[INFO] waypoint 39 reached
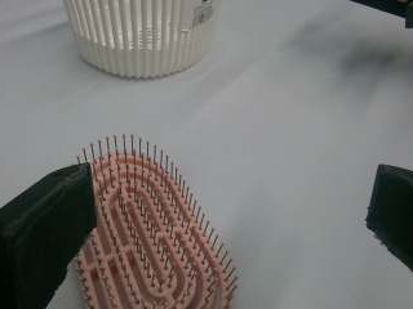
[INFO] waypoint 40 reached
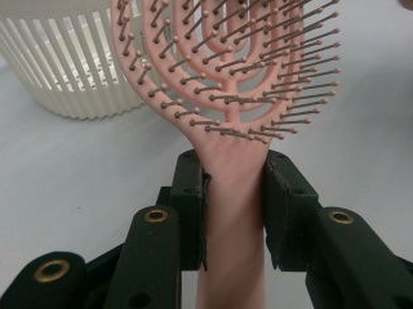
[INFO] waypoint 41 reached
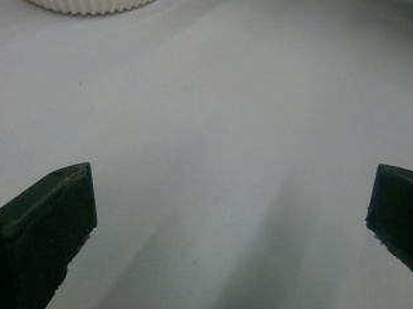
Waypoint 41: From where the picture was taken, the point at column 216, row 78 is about 19.6 cm away.
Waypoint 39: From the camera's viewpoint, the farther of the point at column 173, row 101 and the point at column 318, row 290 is the point at column 173, row 101.
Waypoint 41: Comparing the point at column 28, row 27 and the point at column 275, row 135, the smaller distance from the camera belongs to the point at column 275, row 135.
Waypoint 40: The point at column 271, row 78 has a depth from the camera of 8.5 cm.
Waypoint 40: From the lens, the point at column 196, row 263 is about 8.0 cm away.
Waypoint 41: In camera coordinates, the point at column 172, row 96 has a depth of 18.2 cm.
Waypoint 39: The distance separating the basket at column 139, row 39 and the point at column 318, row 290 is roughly 22.2 cm.
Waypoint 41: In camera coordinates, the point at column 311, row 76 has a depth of 21.1 cm.
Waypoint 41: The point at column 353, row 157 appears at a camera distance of 16.9 cm.
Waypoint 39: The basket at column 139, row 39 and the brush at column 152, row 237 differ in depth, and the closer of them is the brush.
